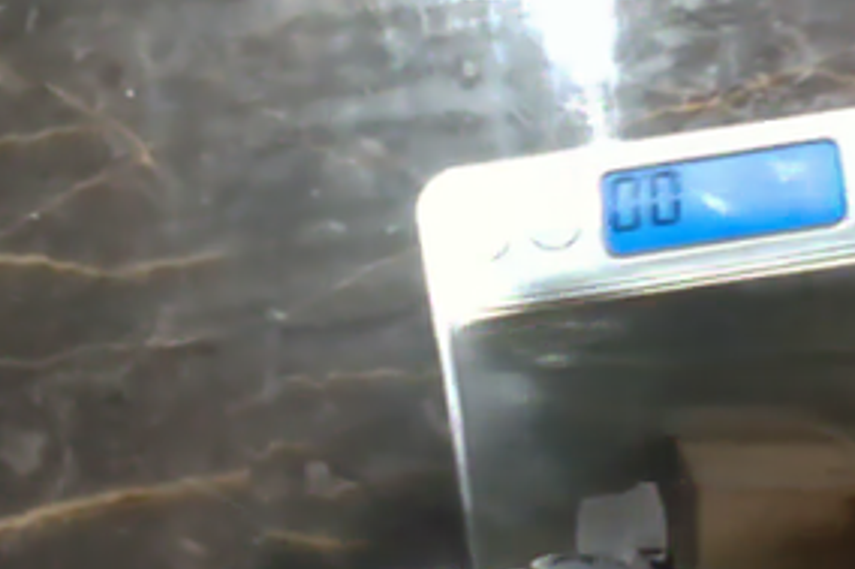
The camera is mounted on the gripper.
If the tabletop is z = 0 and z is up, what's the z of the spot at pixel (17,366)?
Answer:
approximately 0.0cm
